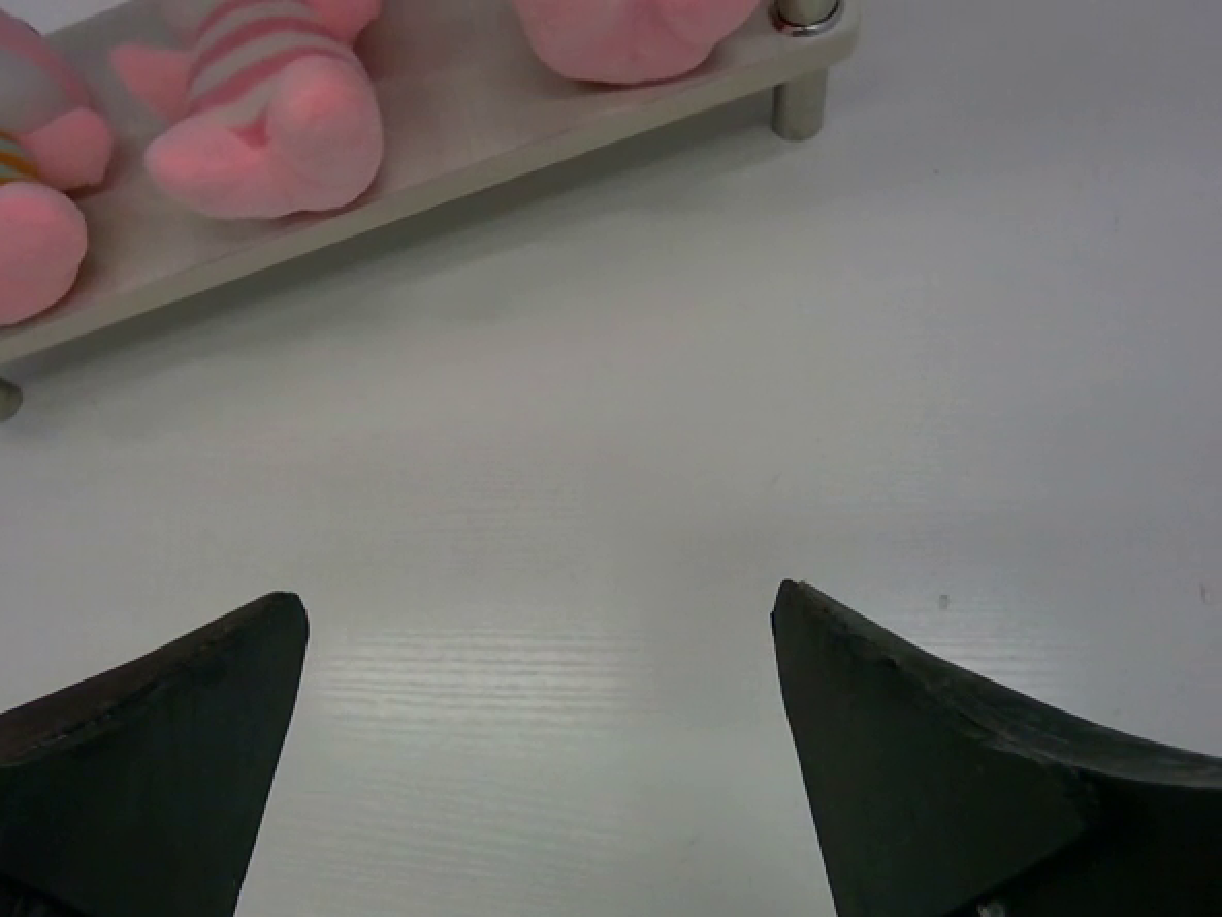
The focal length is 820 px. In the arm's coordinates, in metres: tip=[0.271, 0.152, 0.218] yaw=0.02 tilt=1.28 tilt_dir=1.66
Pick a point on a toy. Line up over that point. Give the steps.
Toy: at (5, 133)
Going straight down, the gripper lands at: (666, 736)
Offset right in the picture: about -0.265 m
Offset up in the picture: about 0.255 m
Picture right, in the arm's axes = (cos(yaw), sin(yaw)) = (cos(0.02), sin(0.02)) = (1.000, 0.020)
Picture up, in the arm's axes = (-sin(yaw), cos(yaw)) = (-0.020, 1.000)
Move = offset right * picture right + offset up * picture up = -0.265 * (1.000, 0.020) + 0.255 * (-0.020, 1.000) = (-0.270, 0.250) m
New position = tip + move = (0.271, 0.152) + (-0.270, 0.250) = (0.001, 0.402) m
Length of the move = sqrt((-0.270)^2 + 0.250^2) = 0.368 m
Lined up before moving (within 0.02 m)? 0.368 >= 0.02, so no
